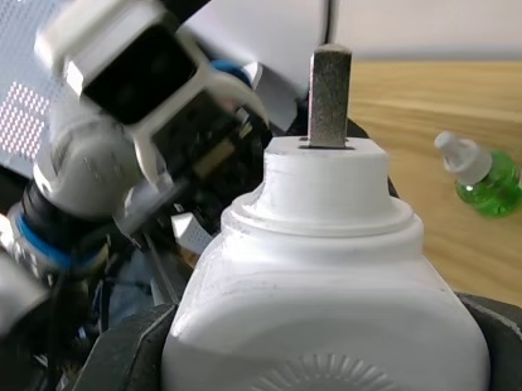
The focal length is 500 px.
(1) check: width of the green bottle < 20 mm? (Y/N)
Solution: N
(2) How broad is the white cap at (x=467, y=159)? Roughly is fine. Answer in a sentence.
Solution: A gripper closing on the white cap at (x=467, y=159) needs an opening of about 26 mm.
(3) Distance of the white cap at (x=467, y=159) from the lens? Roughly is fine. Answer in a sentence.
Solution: The z-distance from the camera to the white cap at (x=467, y=159) is 340 mm.
